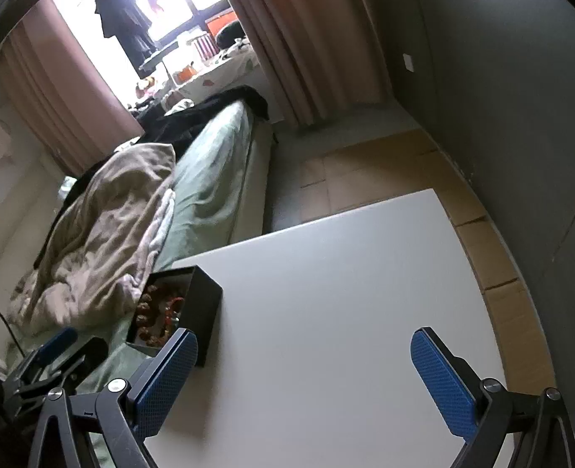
**In the actual world, the point at 388,254 is how far from the point at 356,106? Use a full sentence.**
The direct distance between the point at 388,254 and the point at 356,106 works out to 150.3 cm.

**depth of the point at 155,199
Use a full sentence.**
The depth of the point at 155,199 is 59.1 cm.

**Can you tell me which is farther away, the point at 150,74 or the point at 287,216? Use a full sentence.**
Looking at the point at 150,74 and the point at 287,216, the one further back is the point at 150,74.

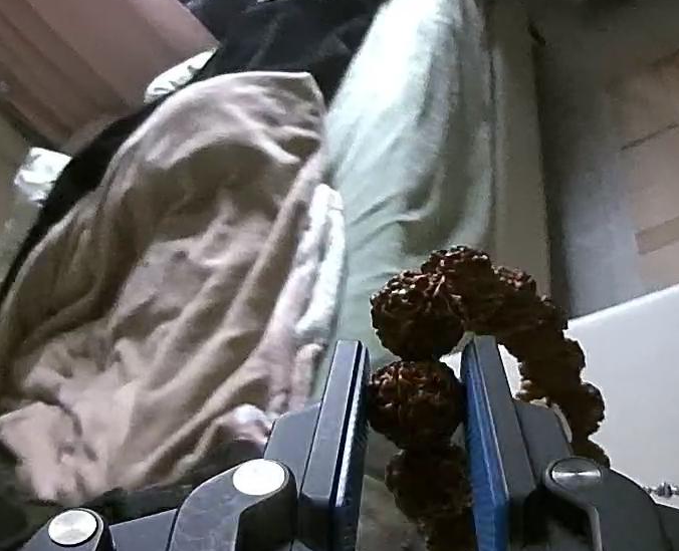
**In the actual world, the point at 143,52 is how far from the point at 544,123? Use a full sentence.**
The direct distance between the point at 143,52 and the point at 544,123 works out to 127.7 cm.

**depth of the point at 527,252
Use a full sentence.**
The depth of the point at 527,252 is 82.0 cm.

**Can you tell me which is farther away, the point at 544,123 or the point at 326,279? Use a full sentence.**
Looking at the point at 544,123 and the point at 326,279, the one further back is the point at 544,123.

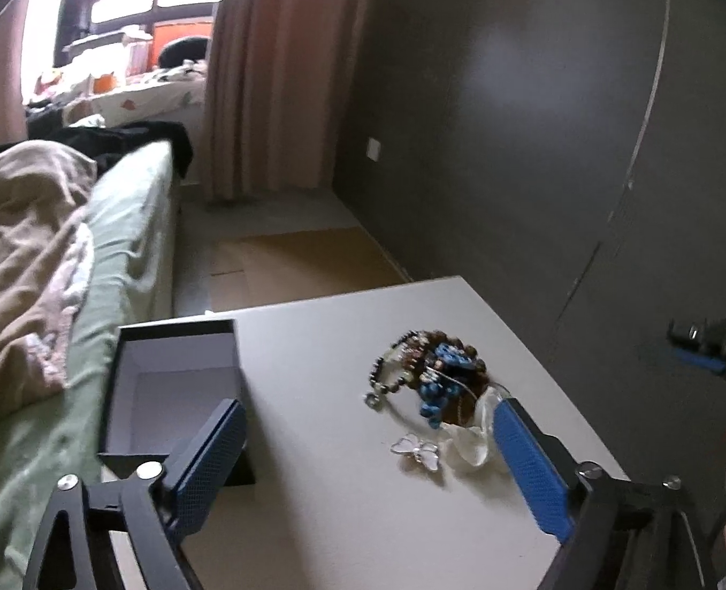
**In the actual world, the point at 425,316 is how far from the point at 150,248? Use a full sentence.**
The direct distance between the point at 425,316 and the point at 150,248 works out to 58.2 cm.

**depth of the point at 577,227
Use a full sentence.**
The depth of the point at 577,227 is 57.2 cm.

**Can you tell me which is farther away, the point at 259,274 or the point at 586,285? Use a full sentence.**
Looking at the point at 259,274 and the point at 586,285, the one further back is the point at 259,274.

